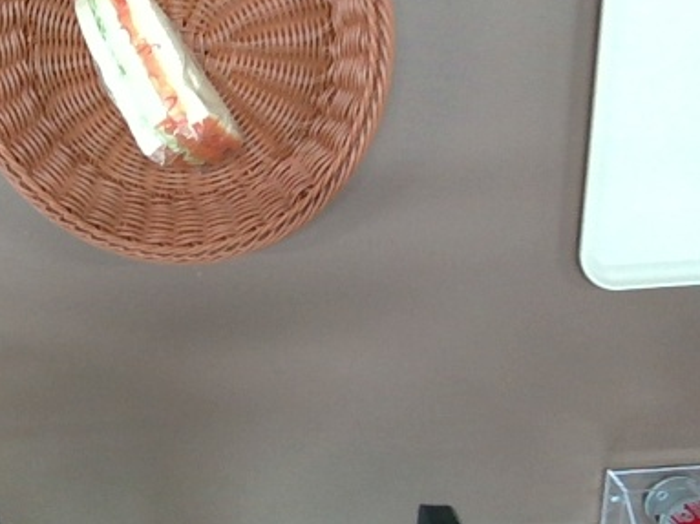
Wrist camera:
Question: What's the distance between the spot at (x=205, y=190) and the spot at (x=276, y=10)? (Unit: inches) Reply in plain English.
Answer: In the real scene, the spot at (x=205, y=190) and the spot at (x=276, y=10) are separated by 5.5in, point to point.

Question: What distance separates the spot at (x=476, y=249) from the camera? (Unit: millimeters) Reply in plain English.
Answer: The z-distance from the camera to the spot at (x=476, y=249) is 593mm.

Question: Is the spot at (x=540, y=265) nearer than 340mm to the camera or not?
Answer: no

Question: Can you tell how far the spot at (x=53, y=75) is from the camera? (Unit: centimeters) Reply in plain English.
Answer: The depth of the spot at (x=53, y=75) is 49.9cm.

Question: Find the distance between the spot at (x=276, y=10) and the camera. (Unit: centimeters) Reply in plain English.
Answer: From where the picture was taken, the spot at (x=276, y=10) is about 50.1cm away.

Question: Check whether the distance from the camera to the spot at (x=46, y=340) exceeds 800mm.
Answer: no

